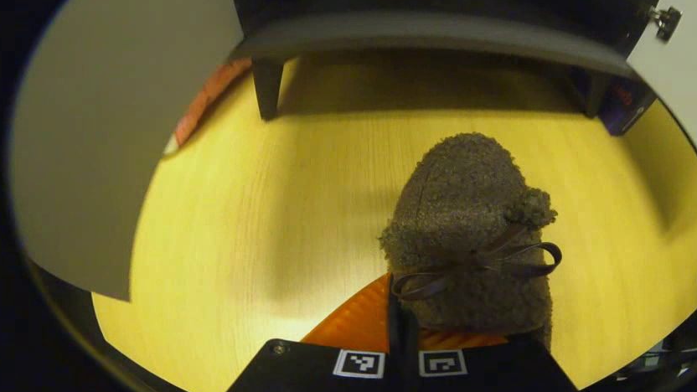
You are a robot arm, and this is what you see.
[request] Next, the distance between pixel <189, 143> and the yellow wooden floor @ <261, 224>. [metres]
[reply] About 0.200 m.
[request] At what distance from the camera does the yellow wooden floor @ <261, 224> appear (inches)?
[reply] About 10.9 in.
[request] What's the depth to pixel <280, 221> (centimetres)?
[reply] About 27.6 cm.
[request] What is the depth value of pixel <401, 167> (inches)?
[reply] About 11.2 in.
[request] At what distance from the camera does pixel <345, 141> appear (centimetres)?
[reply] About 30.9 cm.
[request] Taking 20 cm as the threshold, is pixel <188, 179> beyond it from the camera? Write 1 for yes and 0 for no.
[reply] 1
